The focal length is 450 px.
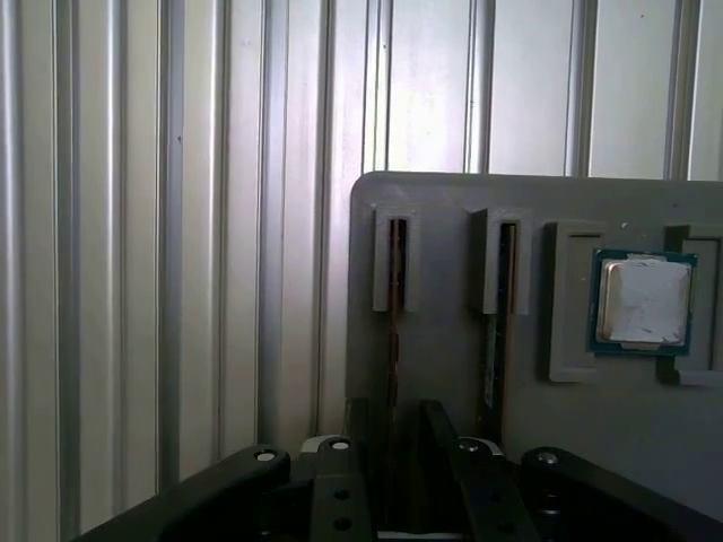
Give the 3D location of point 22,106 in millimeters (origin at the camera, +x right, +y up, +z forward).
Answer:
(-132, 66, 171)

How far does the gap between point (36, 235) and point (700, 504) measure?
280mm

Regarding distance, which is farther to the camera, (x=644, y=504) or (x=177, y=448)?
(x=177, y=448)

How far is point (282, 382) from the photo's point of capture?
176mm

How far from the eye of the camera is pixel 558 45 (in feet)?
0.556

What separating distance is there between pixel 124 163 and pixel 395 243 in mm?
111

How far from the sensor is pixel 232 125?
0.171 metres

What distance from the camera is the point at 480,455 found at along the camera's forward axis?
107 mm

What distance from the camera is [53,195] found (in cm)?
17.3

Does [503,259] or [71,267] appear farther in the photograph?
[71,267]

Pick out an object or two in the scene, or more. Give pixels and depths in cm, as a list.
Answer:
- grey tray [441,195]: 16.5 cm
- ram [394,340]: 16.4 cm
- silver CPU chip [644,298]: 15.5 cm

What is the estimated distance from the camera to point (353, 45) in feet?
0.557

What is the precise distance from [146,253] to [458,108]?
13.3 centimetres

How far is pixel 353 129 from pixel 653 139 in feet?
0.381

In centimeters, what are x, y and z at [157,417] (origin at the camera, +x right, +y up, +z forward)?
(-8.2, -5.7, 17.8)

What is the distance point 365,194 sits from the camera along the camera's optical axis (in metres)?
0.167

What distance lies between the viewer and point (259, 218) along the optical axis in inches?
6.82
